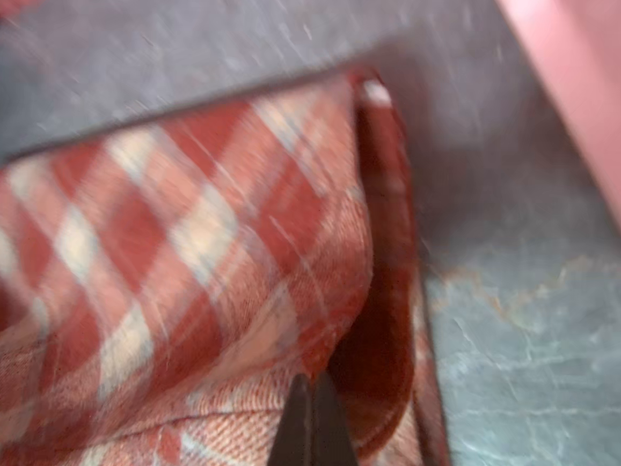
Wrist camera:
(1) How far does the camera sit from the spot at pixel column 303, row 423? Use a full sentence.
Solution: The scene depth at the spot at pixel column 303, row 423 is 8.1 centimetres.
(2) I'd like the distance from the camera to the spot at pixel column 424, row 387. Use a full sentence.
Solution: The spot at pixel column 424, row 387 has a depth from the camera of 17.6 centimetres.
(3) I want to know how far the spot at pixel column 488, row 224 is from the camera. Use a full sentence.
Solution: Judging by eye, the spot at pixel column 488, row 224 is 16.8 centimetres from the camera.
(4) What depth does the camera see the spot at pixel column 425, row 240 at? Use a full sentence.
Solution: Seen from the camera, the spot at pixel column 425, row 240 lies at a depth of 18.1 centimetres.
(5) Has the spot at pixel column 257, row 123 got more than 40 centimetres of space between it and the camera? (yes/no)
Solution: no
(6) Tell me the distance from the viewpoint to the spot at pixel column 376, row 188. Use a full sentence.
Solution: The spot at pixel column 376, row 188 appears at a camera distance of 17.6 centimetres.
